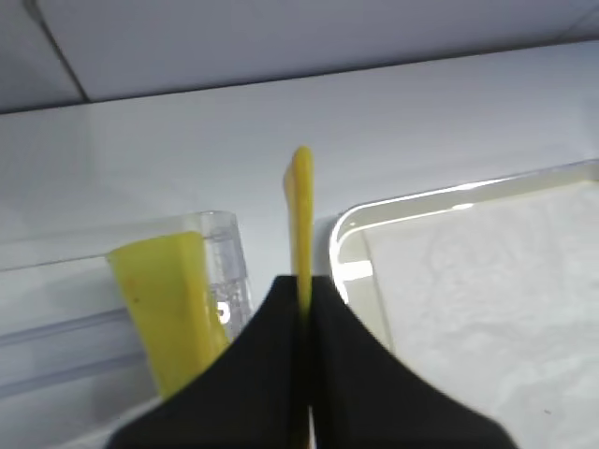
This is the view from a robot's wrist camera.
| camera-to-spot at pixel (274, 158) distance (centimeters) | 32.3 |
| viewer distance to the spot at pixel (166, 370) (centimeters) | 19.9 |
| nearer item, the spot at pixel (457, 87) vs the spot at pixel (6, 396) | spot at pixel (6, 396) |
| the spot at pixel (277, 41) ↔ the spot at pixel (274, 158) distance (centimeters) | 7.8 |
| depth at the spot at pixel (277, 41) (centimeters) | 30.5 |
